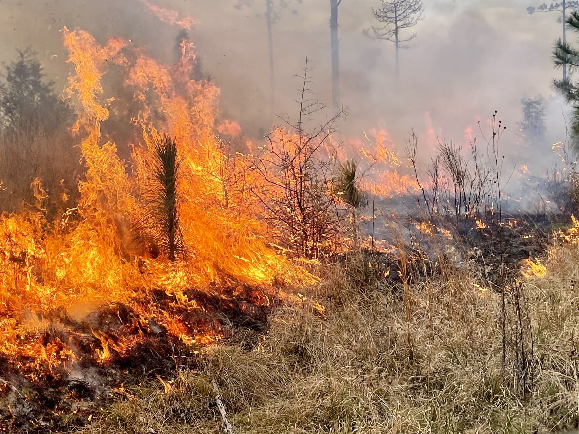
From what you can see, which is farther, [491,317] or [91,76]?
[91,76]

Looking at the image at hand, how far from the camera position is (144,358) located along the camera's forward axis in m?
6.48

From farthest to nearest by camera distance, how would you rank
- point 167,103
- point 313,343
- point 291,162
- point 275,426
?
point 167,103, point 291,162, point 313,343, point 275,426

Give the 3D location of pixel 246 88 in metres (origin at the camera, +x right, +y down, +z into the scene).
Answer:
(-1.50, -4.35, 20.00)

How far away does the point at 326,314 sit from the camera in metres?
7.63

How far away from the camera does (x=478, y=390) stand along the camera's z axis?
5945 millimetres

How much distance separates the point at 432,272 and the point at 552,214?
740 centimetres

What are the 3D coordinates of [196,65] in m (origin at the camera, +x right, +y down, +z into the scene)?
(-2.55, -4.09, 15.78)

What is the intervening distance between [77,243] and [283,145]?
12.0 ft

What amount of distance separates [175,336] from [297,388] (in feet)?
6.04

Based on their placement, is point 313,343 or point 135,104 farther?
point 135,104

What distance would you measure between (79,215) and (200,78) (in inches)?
336

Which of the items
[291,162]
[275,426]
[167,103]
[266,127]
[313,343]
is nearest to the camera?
[275,426]

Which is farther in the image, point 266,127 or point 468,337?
point 266,127

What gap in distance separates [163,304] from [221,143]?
437 centimetres

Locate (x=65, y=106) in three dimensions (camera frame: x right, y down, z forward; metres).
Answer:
(-4.52, -2.25, 11.45)

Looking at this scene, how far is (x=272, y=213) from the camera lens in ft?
31.9

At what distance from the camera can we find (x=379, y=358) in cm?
637

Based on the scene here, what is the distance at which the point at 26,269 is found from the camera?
6.47 metres

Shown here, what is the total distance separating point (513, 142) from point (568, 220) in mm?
16098

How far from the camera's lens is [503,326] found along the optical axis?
6041 mm

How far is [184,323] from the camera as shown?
7281mm

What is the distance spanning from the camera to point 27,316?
6.00m
